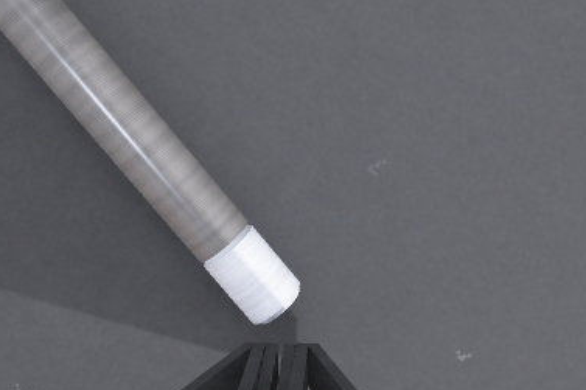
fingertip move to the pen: left: 0.04 metres, up: 0.06 metres, back: 0.01 metres
